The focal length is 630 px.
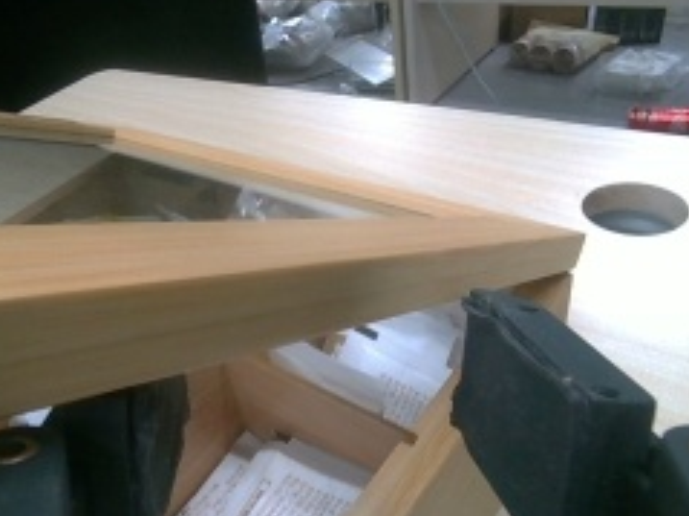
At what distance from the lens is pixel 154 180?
0.983 feet

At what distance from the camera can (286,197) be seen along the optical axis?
0.857ft

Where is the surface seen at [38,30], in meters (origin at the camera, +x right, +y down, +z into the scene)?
(-0.514, -0.384, 1.015)

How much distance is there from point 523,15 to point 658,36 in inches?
15.03

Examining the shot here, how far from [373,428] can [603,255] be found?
200mm

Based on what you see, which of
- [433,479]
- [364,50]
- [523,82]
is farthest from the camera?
[364,50]

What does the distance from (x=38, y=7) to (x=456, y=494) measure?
110.4 cm

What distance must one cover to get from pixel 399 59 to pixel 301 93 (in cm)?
124.9

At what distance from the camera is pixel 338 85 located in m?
1.95

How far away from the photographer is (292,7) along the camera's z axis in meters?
2.40

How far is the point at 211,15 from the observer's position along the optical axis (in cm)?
135.3

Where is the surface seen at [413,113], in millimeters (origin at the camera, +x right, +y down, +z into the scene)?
(49, -105, 474)

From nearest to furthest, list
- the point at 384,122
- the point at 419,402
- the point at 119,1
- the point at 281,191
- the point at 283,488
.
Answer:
the point at 283,488 → the point at 419,402 → the point at 281,191 → the point at 384,122 → the point at 119,1

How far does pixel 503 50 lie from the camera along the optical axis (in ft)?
6.78

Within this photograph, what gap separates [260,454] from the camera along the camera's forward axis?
0.20m

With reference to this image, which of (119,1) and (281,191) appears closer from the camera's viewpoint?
(281,191)

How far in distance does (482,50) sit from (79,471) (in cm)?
209.6

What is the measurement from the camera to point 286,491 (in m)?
0.18

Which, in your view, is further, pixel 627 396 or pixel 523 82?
pixel 523 82

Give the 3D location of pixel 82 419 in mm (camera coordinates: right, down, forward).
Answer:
(-30, 19, 68)

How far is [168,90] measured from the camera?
576 mm

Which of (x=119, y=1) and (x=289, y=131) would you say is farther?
(x=119, y=1)

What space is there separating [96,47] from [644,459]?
4.028 ft
